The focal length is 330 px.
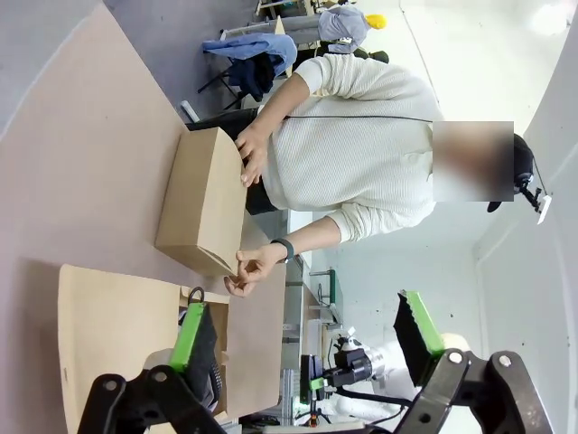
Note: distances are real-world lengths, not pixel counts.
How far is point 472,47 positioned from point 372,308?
10.089 ft

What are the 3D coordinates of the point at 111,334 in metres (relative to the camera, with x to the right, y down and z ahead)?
(-0.199, 0.127, 0.316)

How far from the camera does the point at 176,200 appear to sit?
55.3cm

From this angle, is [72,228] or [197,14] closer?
[72,228]

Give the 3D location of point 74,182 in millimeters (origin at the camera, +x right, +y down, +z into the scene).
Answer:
(-278, -51, 361)

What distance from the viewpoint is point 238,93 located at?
8.908ft

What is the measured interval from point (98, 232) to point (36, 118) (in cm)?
18.0

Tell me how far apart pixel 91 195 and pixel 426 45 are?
342.6 centimetres

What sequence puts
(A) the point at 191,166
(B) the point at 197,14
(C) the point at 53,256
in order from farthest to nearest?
(B) the point at 197,14 > (A) the point at 191,166 > (C) the point at 53,256

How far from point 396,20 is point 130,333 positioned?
12.190 feet

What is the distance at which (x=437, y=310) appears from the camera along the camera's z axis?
342.2cm

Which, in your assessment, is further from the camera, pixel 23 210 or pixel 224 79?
pixel 224 79

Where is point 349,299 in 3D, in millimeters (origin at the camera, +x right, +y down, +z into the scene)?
(729, 929, 3792)

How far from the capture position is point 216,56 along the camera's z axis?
2544 millimetres

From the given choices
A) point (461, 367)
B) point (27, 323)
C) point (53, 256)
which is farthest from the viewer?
point (53, 256)

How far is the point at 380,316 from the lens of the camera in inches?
141.55

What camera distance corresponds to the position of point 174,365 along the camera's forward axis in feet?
0.318

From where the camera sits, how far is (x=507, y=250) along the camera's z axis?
9.338ft

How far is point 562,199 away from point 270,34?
2.632m

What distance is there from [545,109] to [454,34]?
1.203 metres

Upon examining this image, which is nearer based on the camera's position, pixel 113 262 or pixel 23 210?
pixel 23 210

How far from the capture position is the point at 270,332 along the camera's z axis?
1.123 metres

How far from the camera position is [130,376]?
0.327 metres
